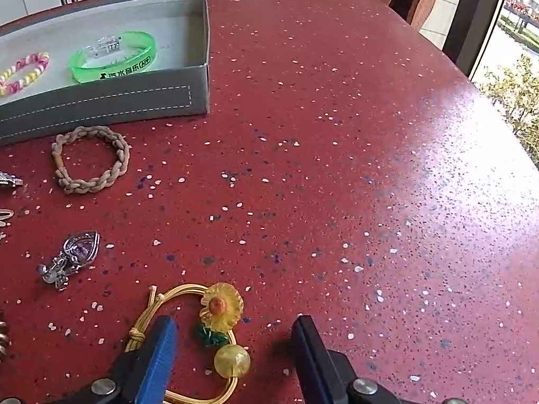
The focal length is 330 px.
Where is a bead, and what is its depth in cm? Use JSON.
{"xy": [230, 358], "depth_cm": 11.2}
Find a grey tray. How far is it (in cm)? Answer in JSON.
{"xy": [16, 115], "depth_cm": 17.1}
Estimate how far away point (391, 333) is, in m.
0.126
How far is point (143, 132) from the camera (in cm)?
19.0
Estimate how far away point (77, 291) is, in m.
0.137
